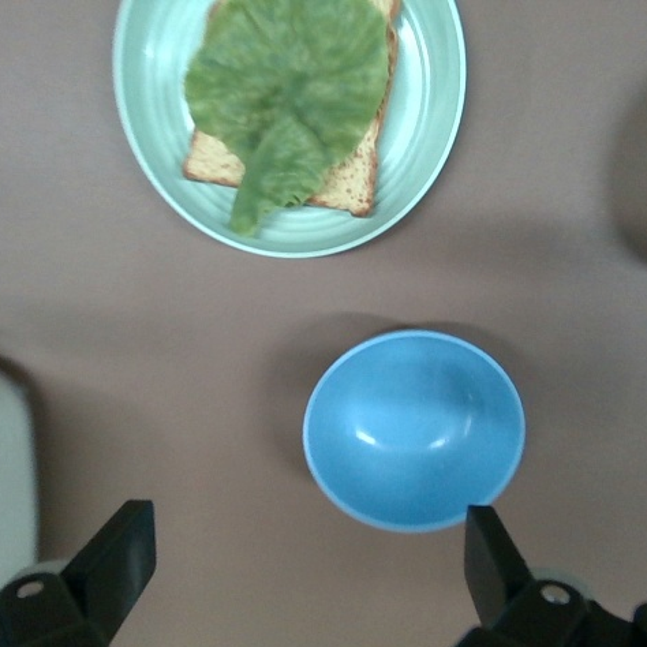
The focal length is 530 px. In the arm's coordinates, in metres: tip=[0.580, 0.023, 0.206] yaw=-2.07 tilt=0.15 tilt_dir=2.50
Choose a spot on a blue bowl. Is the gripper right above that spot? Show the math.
Blue bowl: at (414, 422)
Spot straight below the gripper: (332, 373)
Error right in the image ≈ 0.055 m
Error up in the image ≈ -0.051 m
Image right, in the arm's axes = (cos(yaw), sin(yaw)) = (cos(-2.07), sin(-2.07)) = (-0.479, -0.878)
Image up, in the arm's axes = (-sin(yaw), cos(yaw)) = (0.878, -0.479)
Move = error right × image right + error up × image up = 0.055 × (-0.479, -0.878) + (-0.051) × (0.878, -0.479) = (-0.071, -0.024) m
New position = tip + move = (0.580, 0.023) + (-0.071, -0.024) = (0.509, -0.001) m
Length of the move = √((-0.071)² + (-0.024)²) = 0.075 m
Lined up (within 0.02 m)? 0.075 ≥ 0.02, so no
